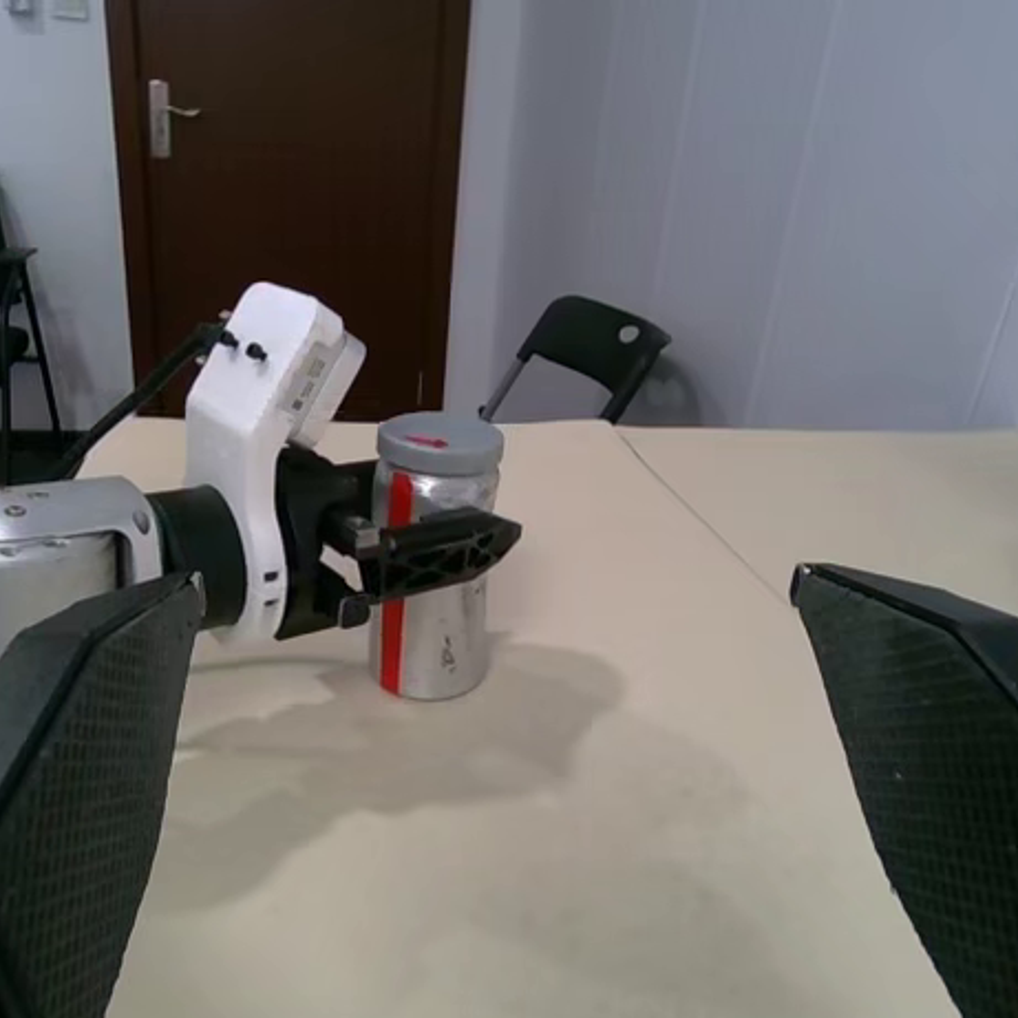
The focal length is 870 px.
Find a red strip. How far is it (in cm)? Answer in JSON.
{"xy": [398, 506], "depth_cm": 32.2}
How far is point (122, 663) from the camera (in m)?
0.08
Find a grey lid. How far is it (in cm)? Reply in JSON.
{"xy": [438, 442], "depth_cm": 32.2}
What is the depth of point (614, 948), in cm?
24.8
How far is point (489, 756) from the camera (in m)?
0.32
